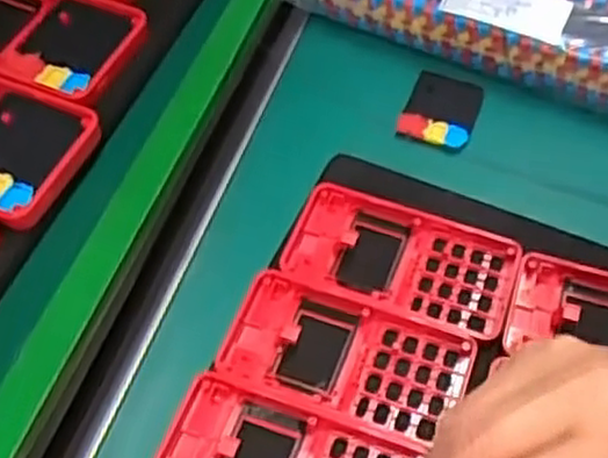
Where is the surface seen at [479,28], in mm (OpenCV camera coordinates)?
(114, -130, 508)

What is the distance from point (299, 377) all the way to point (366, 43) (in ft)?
0.827

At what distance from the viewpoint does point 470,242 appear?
452mm

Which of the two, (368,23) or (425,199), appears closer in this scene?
(425,199)

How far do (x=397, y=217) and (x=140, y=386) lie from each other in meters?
0.216

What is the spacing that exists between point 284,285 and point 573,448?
0.215 metres

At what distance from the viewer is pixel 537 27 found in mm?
492

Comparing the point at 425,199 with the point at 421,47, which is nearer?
the point at 425,199

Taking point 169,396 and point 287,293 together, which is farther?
point 169,396

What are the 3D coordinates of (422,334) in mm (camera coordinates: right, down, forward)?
(62, 55, 425)

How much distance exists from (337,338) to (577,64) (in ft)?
0.754

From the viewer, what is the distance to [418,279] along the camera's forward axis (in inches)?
17.47

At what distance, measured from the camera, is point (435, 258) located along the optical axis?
1.486 feet

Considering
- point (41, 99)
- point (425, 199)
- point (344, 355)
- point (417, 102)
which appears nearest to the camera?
point (41, 99)

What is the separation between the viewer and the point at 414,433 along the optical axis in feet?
1.317

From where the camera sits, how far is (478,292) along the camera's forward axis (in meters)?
0.437

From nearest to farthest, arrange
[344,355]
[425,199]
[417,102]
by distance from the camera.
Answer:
1. [344,355]
2. [425,199]
3. [417,102]

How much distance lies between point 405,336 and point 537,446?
0.567 feet

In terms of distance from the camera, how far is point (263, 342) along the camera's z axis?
1.423 feet

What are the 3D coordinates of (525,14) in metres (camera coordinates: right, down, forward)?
(0.141, -0.137, 0.497)

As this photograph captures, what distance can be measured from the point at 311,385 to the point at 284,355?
0.022 metres

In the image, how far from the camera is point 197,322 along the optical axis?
0.568 meters

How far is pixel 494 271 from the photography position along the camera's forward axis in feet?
1.455
